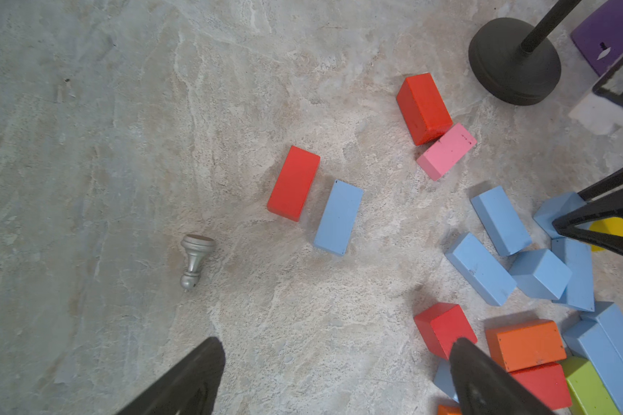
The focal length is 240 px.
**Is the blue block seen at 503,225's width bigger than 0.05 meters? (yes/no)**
no

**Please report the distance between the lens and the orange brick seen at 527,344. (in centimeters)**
approximately 20.1 centimeters

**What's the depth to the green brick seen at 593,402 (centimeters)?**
approximately 19.5 centimeters

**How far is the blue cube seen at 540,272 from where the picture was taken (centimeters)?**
approximately 20.4 centimeters

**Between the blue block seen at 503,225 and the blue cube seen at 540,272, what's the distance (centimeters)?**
approximately 4.4 centimeters

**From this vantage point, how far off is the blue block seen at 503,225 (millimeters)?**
approximately 226 millimeters

